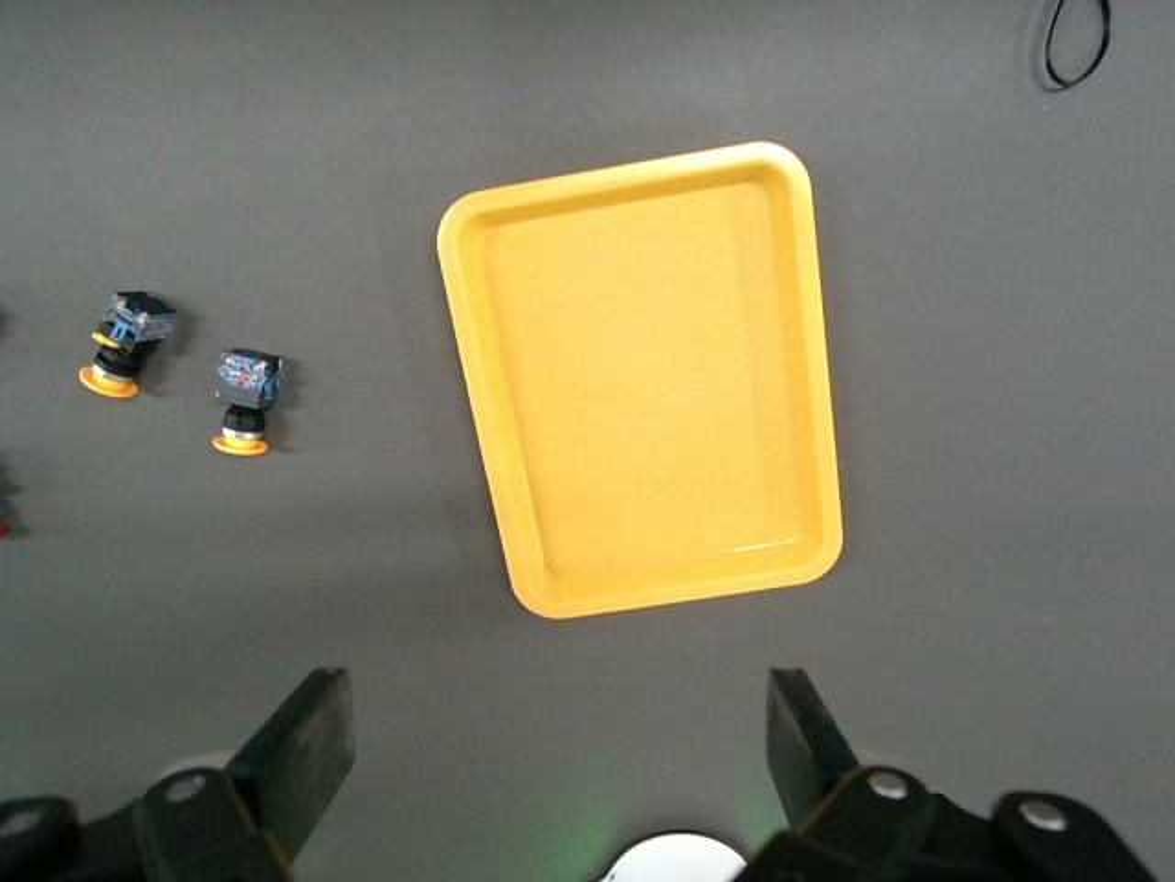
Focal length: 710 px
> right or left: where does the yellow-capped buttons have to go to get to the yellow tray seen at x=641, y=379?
Right.
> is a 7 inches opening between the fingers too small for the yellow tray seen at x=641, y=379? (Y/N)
Y.
